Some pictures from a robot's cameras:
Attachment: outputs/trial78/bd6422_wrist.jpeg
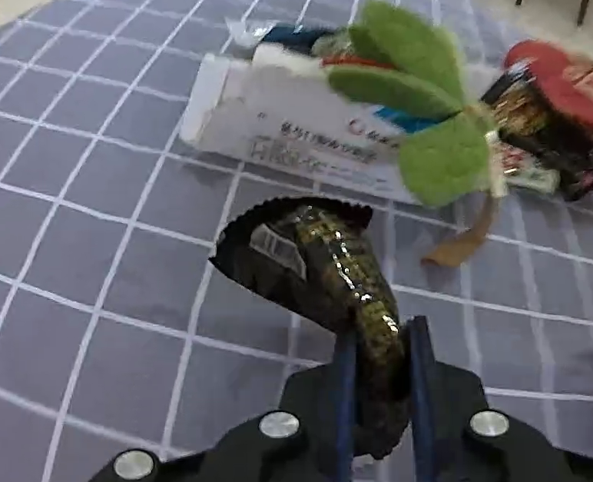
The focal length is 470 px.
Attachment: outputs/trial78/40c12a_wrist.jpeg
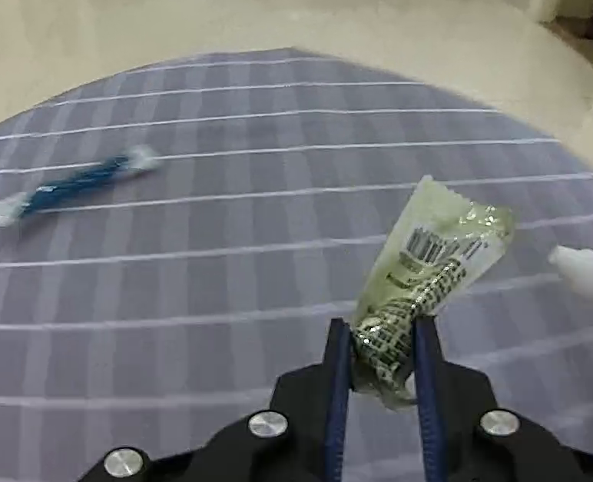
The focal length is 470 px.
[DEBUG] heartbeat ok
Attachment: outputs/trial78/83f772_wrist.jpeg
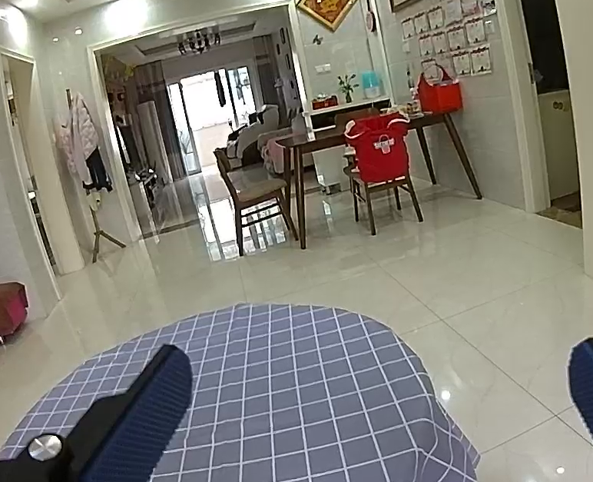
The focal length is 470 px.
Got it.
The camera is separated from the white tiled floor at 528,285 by 2039 mm.
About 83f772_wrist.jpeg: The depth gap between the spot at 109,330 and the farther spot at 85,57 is 1485 mm.
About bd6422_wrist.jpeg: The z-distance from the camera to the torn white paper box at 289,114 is 185 mm.
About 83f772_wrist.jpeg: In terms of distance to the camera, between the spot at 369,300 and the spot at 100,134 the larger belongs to the spot at 100,134.
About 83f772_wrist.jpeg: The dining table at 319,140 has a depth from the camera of 3311 mm.
